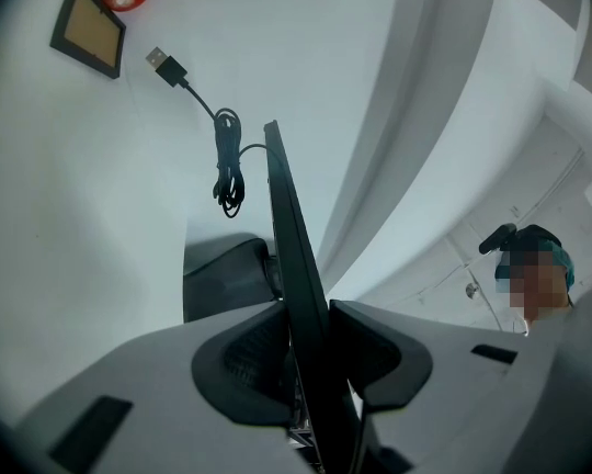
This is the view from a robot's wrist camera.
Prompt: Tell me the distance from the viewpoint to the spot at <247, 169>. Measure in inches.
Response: About 16.1 in.

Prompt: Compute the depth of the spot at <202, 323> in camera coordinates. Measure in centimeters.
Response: About 7.5 cm.

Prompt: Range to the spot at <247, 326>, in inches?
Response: About 2.9 in.

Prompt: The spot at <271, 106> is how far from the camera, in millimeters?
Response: About 304 mm.

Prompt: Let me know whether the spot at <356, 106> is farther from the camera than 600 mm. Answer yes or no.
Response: No.

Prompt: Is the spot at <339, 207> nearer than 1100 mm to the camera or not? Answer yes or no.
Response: Yes.

